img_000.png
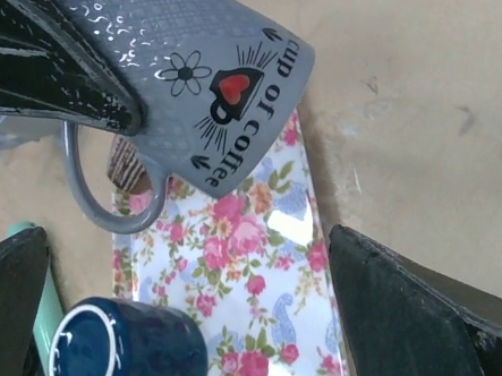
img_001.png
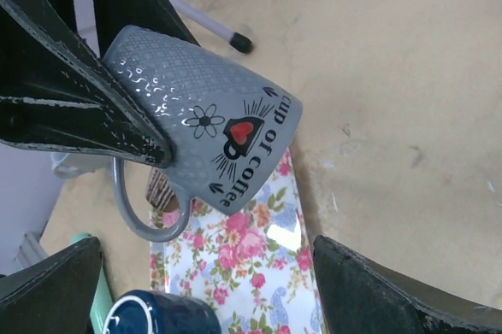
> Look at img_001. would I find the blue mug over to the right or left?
left
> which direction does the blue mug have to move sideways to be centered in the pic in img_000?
right
